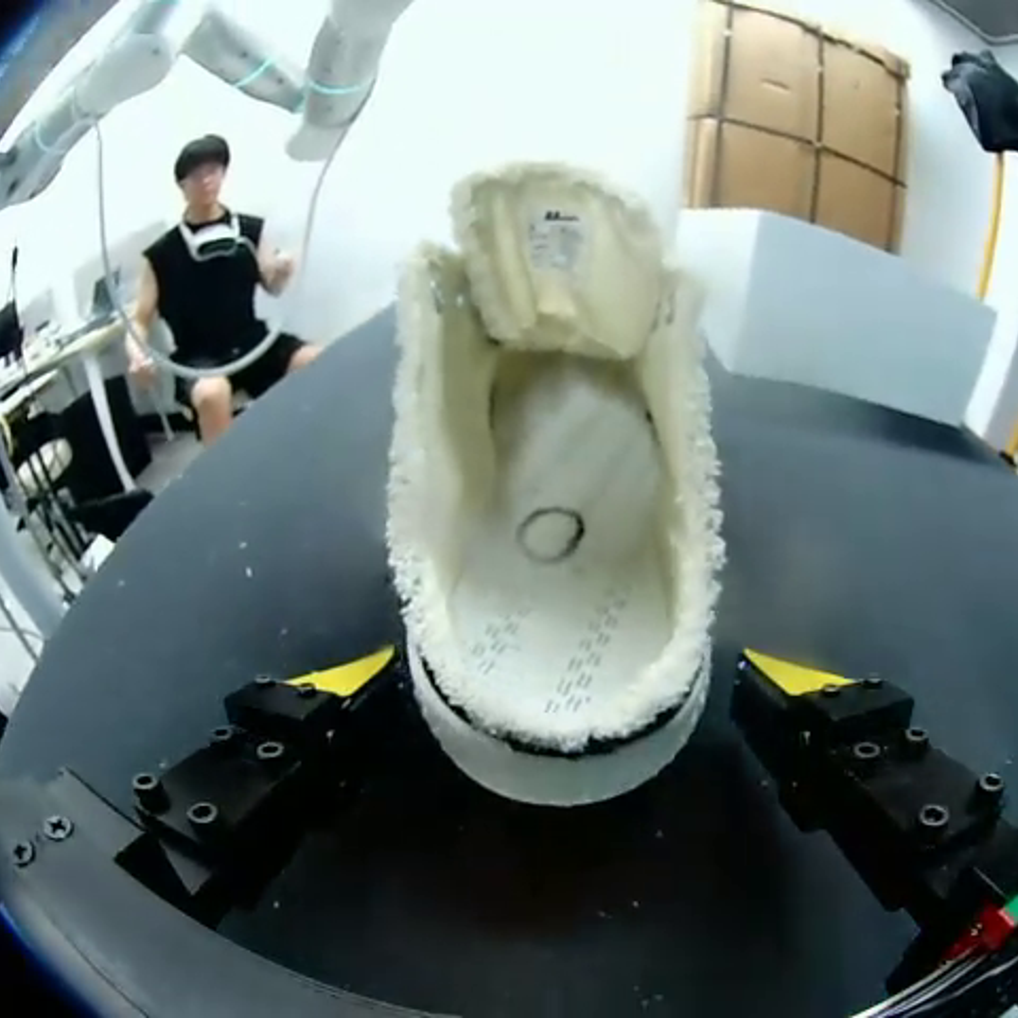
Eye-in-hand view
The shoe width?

7.3 cm.

